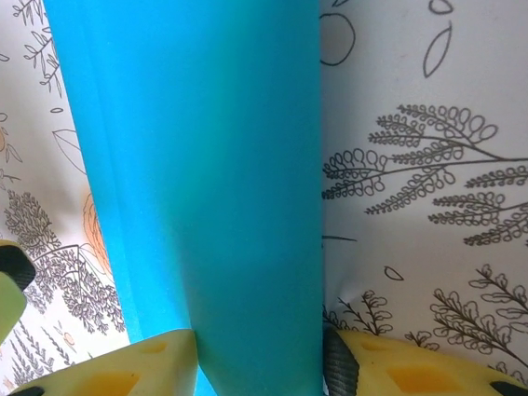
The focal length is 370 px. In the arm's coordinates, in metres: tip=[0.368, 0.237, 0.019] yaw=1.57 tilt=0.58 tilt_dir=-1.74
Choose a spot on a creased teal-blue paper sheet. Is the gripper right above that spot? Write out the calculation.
Creased teal-blue paper sheet: pixel (193, 78)
Where the gripper would land: (265, 343)
Offset right in the image: about -0.014 m
Offset up in the image: about 0.065 m
Image right, in the arm's axes = (cos(yaw), sin(yaw)) = (cos(1.57), sin(1.57)) = (0.001, 1.000)
Image up, in the arm's axes = (-sin(yaw), cos(yaw)) = (-1.000, 0.001)
Move = offset right * image right + offset up * image up = -0.014 * (0.001, 1.000) + 0.065 * (-1.000, 0.001) = (-0.065, -0.014) m
New position = tip + move = (0.368, 0.237) + (-0.065, -0.014) = (0.303, 0.223) m
Length of the move = sqrt((-0.065)^2 + (-0.014)^2) = 0.066 m
Lined up (within 0.02 m)? 0.066 >= 0.02, so no
